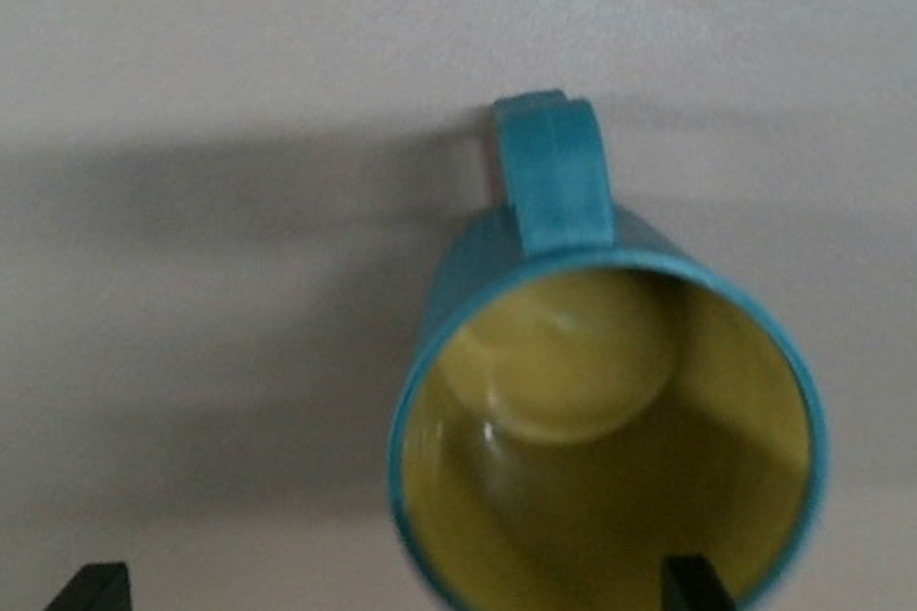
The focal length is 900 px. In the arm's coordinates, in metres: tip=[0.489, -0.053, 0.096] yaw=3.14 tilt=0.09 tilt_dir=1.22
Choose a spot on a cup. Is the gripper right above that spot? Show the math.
Cup: at (607, 412)
Where the gripper would land: (410, 505)
Gap right in the image ~ 0.050 m
Gap up in the image ~ -0.006 m (measured in the arm's xy plane; from this camera angle, the point appears above the landing spot)
Image right, in the arm's axes = (cos(yaw), sin(yaw)) = (cos(3.14), sin(3.14)) = (-1.000, 0.002)
Image up, in the arm's axes = (-sin(yaw), cos(yaw)) = (-0.002, -1.000)
Move = gap right * image right + gap up * image up = 0.050 * (-1.000, 0.002) + (-0.006) * (-0.002, -1.000) = (-0.050, 0.006) m
Goal = tip + move = (0.489, -0.053) + (-0.050, 0.006) = (0.439, -0.047) m
Distance to move = sqrt((-0.050)**2 + 0.006**2) = 0.050 m
Lined up (within 0.02 m)? 0.050 >= 0.02, so no
